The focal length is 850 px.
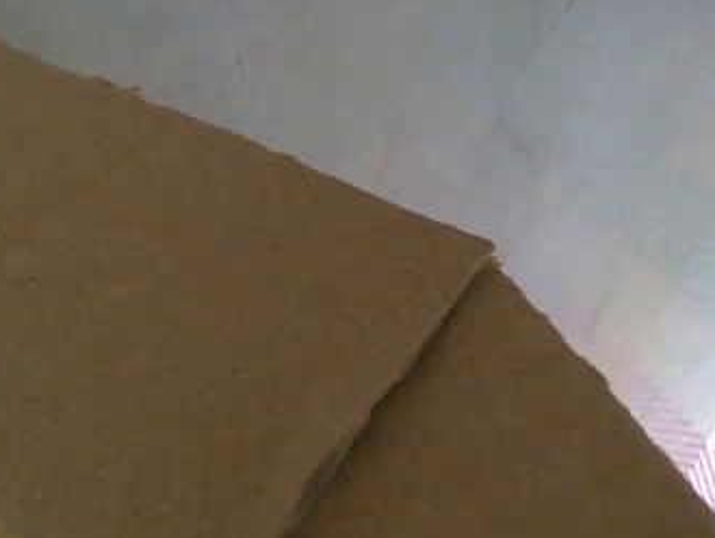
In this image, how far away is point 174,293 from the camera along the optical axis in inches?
3.42

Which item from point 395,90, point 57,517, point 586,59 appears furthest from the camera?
point 586,59

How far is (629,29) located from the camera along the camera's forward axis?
0.30m

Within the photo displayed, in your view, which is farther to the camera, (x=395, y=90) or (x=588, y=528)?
(x=395, y=90)

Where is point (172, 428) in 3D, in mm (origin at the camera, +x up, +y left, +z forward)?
(-15, 17, 76)

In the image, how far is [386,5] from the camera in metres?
0.24

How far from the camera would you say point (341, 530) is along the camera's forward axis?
7.1 cm

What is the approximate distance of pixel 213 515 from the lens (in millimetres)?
70

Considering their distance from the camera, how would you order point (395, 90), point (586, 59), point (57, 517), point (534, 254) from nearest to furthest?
1. point (57, 517)
2. point (395, 90)
3. point (586, 59)
4. point (534, 254)

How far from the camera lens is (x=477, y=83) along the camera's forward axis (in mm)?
280

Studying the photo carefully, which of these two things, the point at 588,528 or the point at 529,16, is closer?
the point at 588,528

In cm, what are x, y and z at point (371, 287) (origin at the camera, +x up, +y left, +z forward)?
(-0.2, -0.1, 8.5)

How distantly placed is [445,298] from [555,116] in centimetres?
24.3

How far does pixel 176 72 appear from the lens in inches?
8.67

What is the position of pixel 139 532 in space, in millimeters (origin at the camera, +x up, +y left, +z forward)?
(-22, 18, 69)

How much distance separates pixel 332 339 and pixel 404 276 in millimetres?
10

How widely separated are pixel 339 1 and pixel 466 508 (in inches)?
7.29

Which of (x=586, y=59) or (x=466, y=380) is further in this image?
(x=586, y=59)

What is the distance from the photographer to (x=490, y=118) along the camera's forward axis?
294mm

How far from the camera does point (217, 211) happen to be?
95 mm

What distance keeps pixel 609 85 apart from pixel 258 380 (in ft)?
0.88

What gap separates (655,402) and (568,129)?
285mm
